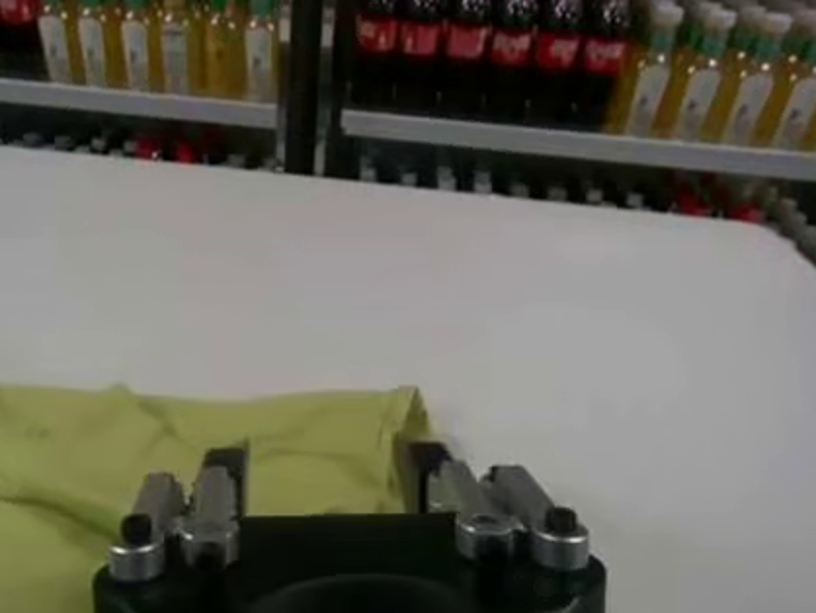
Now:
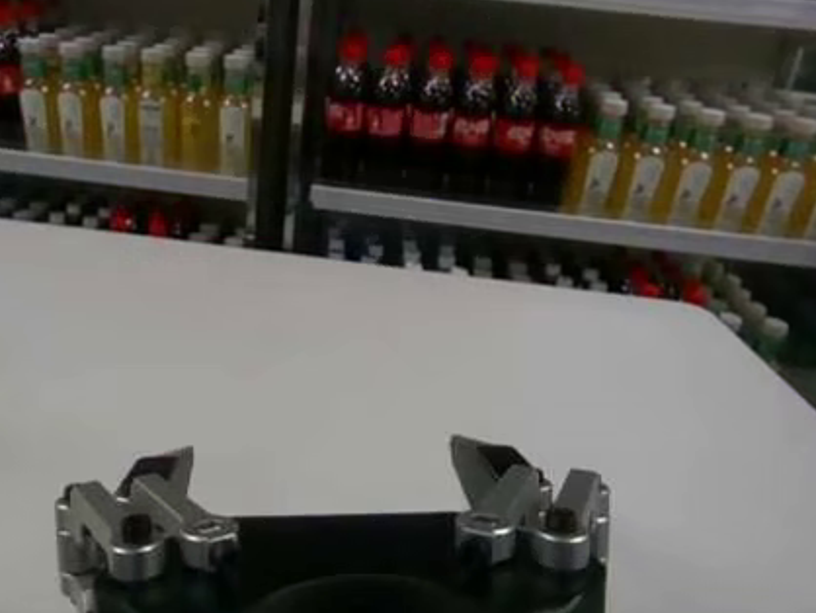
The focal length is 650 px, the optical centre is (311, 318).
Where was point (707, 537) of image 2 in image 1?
[772, 462]
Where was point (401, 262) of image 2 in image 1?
[434, 187]
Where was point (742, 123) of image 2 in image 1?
[811, 29]
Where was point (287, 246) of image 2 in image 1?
[317, 175]
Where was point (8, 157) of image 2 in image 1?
[31, 89]
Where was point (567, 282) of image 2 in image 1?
[610, 207]
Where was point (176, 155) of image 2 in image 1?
[202, 82]
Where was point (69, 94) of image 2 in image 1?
[89, 20]
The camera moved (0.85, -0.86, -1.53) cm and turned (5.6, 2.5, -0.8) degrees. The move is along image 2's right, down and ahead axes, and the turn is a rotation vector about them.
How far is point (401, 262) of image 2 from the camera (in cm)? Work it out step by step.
Same point in image 1: (434, 187)
Lens distortion: small
Corrected for the turn = (434, 187) rotated by (-5.6, -2.5, 0.8) degrees = (405, 254)
Shift in y = 254 - 262 = -8 px, too small to triangulate
Estimated depth ≈ 123.8 cm
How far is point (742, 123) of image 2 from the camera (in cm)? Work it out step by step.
Same point in image 1: (811, 29)
Lens distortion: small
Corrected for the turn = (811, 29) rotated by (-5.6, -2.5, 0.8) degrees = (754, 116)
Shift in x = 754 - 742 = 12 px
Pixels from centre = 754 - 311 = 443 px
Depth = (focal length * move right - pixels from centre * move ahead) / shift = (650 * 0.85 - 443 * (-1.53)) / 12 = (552.5 - (-677.79)) / 12 = 1230.29 / 12 = 102.5 cm
